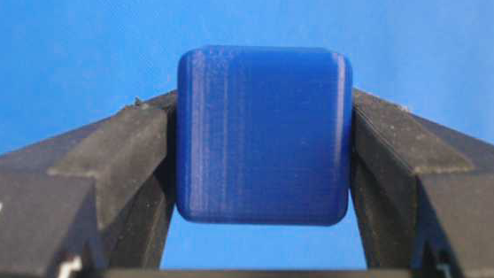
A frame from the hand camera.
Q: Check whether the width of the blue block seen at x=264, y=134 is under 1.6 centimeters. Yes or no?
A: no
